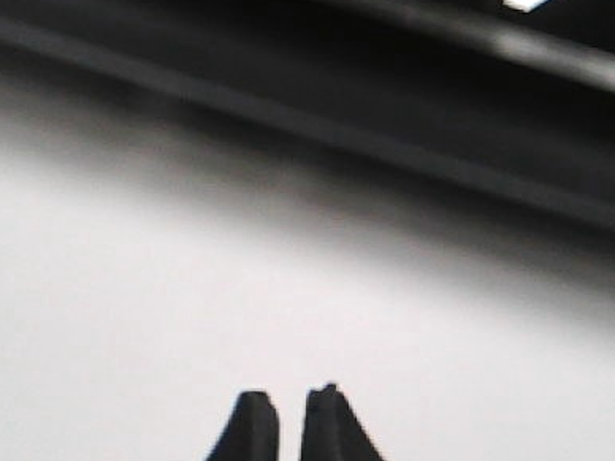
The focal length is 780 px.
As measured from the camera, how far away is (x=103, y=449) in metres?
0.587

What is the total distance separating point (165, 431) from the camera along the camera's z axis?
1.941 ft

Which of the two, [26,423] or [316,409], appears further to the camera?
[26,423]

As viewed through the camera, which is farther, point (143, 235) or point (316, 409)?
point (143, 235)

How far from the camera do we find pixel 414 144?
57.8cm

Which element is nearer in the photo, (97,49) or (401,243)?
(97,49)

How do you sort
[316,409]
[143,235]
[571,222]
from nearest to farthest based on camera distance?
[316,409] < [571,222] < [143,235]

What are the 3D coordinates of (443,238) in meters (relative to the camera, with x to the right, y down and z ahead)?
(0.107, 0.006, 0.618)

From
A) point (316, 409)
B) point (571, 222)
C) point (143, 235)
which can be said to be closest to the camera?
point (316, 409)

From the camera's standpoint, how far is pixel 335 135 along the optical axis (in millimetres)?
578

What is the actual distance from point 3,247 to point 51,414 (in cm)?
13.0

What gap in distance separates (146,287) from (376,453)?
525mm

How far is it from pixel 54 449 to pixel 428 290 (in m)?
0.308

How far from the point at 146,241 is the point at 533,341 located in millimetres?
312

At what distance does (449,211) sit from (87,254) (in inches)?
11.12

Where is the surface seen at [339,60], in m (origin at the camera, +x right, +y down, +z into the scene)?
(0.024, -0.128, 0.588)

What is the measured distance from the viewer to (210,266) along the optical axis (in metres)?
0.601

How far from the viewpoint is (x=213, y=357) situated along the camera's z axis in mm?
598

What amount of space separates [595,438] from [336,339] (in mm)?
216

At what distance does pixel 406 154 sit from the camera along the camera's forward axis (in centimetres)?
54.2

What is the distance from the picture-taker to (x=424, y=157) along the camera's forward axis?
0.544 metres

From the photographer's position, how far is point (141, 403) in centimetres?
59.1

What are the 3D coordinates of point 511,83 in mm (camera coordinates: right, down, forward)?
(155, -112, 598)
